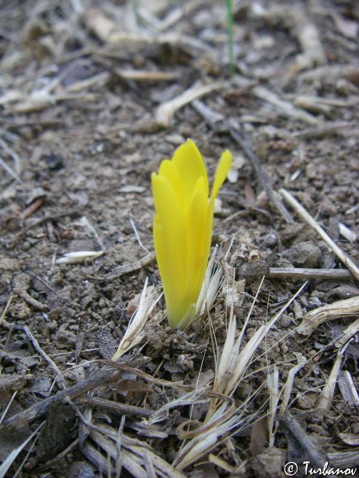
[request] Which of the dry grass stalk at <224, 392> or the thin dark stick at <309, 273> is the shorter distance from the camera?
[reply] The dry grass stalk.
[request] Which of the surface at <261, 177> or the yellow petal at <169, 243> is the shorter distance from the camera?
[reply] The yellow petal at <169, 243>.
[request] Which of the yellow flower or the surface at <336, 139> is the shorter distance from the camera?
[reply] The yellow flower.
